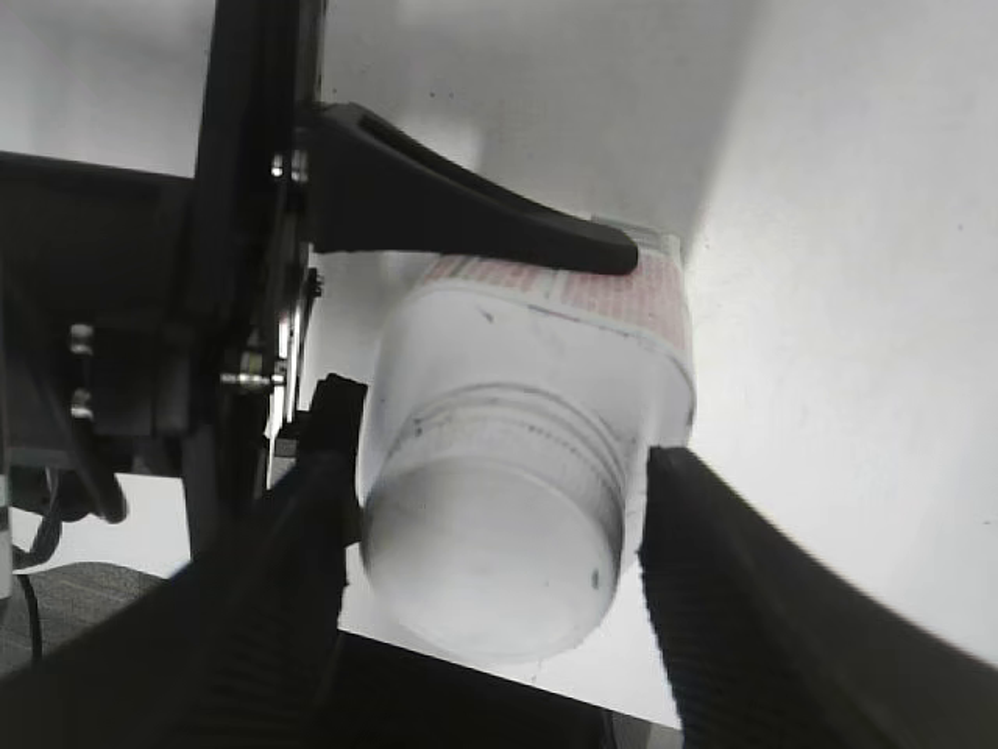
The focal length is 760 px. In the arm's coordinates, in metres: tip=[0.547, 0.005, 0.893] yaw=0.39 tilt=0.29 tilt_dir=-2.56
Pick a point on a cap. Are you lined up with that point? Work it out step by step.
Cap: pixel (491, 546)
Spot straight below the gripper: (495, 506)
Offset right in the image ≈ 0.004 m
Offset up in the image ≈ 0.006 m (as if seen from straight overhead; perspective puts the point's pixel below the landing spot)
Image right, in the arm's axes = (cos(yaw), sin(yaw)) = (cos(0.39), sin(0.39)) = (0.925, 0.380)
Image up, in the arm's axes = (-sin(yaw), cos(yaw)) = (-0.380, 0.925)
Move = offset right × image right + offset up × image up = 0.004 × (0.925, 0.380) + 0.006 × (-0.380, 0.925) = (0.001, 0.007) m
Goal = tip + move = (0.547, 0.005) + (0.001, 0.007) = (0.548, 0.012) m
Length of the move = √(0.001² + 0.007²) = 0.007 m
Lined up (within 0.02 m)? 0.007 < 0.02, so yes
